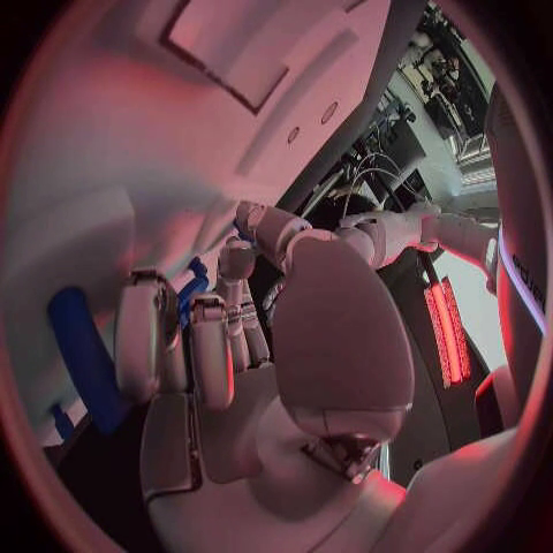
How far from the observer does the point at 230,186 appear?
0.363 ft

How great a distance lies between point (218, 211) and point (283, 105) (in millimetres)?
83

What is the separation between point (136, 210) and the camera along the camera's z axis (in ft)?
0.176

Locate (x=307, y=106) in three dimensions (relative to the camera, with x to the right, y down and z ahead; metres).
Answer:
(0.026, -0.101, 0.087)

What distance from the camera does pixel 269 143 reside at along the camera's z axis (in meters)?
0.098

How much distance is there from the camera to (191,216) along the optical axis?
0.318 feet

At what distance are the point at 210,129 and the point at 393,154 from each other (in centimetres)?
140.1

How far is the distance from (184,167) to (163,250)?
2.07 inches

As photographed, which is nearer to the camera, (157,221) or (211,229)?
(157,221)

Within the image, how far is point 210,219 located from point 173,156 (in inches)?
2.70

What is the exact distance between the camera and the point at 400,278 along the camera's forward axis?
210.3 cm

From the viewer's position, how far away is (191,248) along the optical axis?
128 mm

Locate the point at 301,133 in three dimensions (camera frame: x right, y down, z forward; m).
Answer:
(0.026, -0.102, 0.115)

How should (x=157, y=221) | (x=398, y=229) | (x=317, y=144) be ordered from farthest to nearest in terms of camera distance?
(x=398, y=229) > (x=317, y=144) > (x=157, y=221)

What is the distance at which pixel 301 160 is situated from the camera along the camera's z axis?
0.174m

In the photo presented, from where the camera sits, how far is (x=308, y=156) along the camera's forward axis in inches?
7.12

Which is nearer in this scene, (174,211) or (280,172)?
(174,211)
